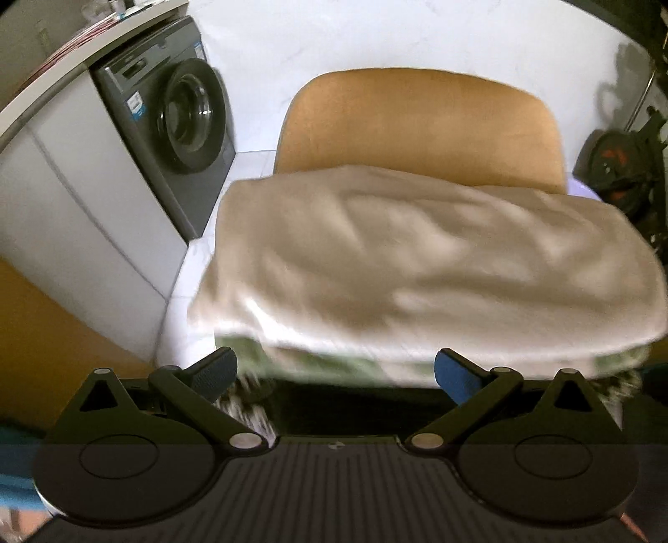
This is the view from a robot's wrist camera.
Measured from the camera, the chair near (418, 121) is three hundred twenty-six millimetres away.
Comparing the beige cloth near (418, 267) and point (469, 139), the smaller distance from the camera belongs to the beige cloth near (418, 267).
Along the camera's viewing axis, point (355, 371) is one hundred eighty-one millimetres out.
